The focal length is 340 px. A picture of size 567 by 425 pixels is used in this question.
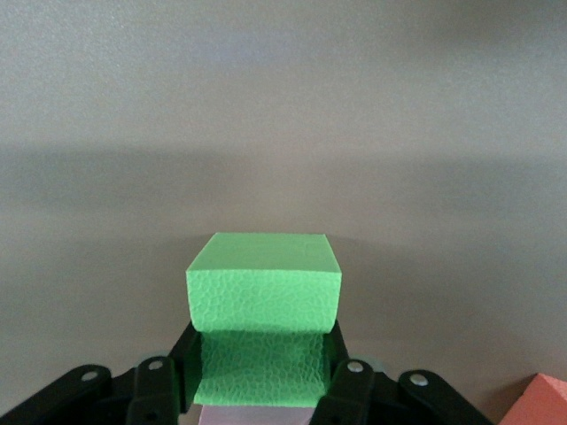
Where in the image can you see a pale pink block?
[257,416]

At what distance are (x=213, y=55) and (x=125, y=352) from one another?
0.174 m

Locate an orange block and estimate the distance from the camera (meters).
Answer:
(540, 403), 0.216 meters

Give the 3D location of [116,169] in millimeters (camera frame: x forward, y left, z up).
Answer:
(171, 85, 23)

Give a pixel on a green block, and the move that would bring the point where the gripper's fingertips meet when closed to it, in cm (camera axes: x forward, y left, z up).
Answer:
[263,282], offset (-3.3, -0.2, 3.7)

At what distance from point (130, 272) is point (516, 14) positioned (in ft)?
0.754

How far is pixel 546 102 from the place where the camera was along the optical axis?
0.169 m

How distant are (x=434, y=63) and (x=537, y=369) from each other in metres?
0.203

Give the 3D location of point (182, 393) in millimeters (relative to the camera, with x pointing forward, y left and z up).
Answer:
(120, 36, -62)

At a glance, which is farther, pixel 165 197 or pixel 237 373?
pixel 165 197

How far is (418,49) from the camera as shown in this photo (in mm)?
160

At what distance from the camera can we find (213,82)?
16.0 centimetres

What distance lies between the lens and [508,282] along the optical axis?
199 mm

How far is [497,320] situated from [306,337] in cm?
13.9

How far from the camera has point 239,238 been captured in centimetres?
17.2

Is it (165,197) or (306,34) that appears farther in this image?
(165,197)

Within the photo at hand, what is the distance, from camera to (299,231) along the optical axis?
18.4 centimetres

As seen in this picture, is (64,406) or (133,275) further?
(133,275)

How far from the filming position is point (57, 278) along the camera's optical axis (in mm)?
187

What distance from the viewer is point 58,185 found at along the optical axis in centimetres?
17.2
